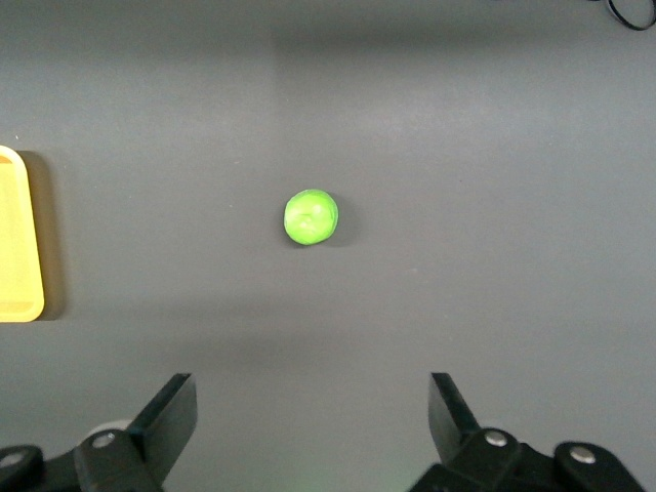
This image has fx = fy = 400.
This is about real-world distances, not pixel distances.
how far between the spot at pixel (132,442) and the spot at pixel (604,275)
66.1 cm

How much farther into the scene does the spot at pixel (401,413) lie than the spot at pixel (132,442)?
52.1 cm

What's the as-the-crow-flies distance from the spot at pixel (401,413) to the spot at pixel (531,276)?
29.4 cm

